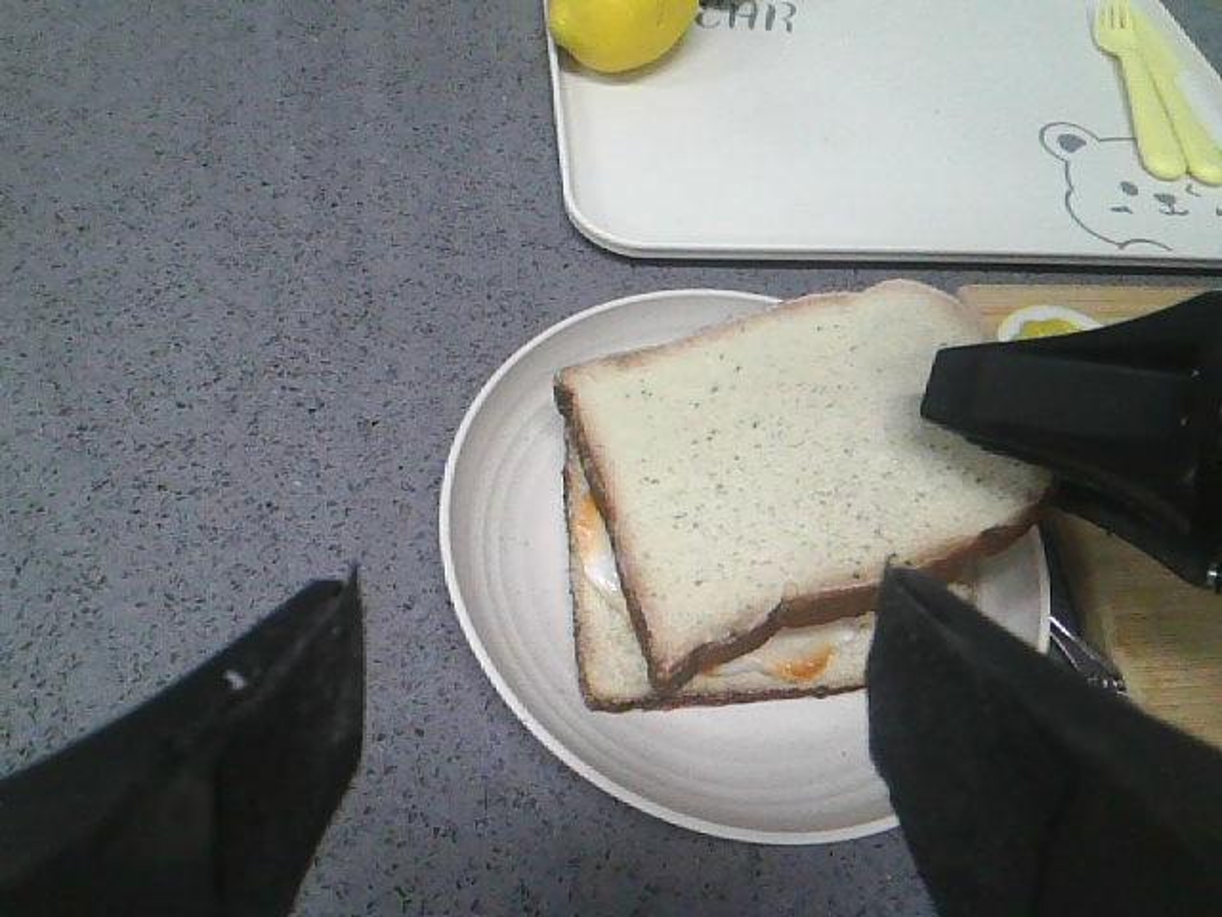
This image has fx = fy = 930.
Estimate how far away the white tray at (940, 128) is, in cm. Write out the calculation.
Actual size ≈ 30.9 cm
Edges: (557, 124), (1130, 132)
Size in the image = sqrt((1130 - 557)^2 + (132 - 124)^2) = 573 px
Distance from the camera = focal length * actual size / size in the image = 930 * 30.9 / 573 = 50.2 cm
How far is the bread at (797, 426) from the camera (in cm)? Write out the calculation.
Actual size ≈ 10.8 cm
Edges: (760, 314), (860, 615)
Size in the image = sqrt((860 - 760)^2 + (615 - 314)^2) = 317 px
Distance from the camera = focal length * actual size / size in the image = 930 * 10.8 / 317 = 31.7 cm
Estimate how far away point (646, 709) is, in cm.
28.8
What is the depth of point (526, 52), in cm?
48.5
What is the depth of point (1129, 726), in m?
0.076
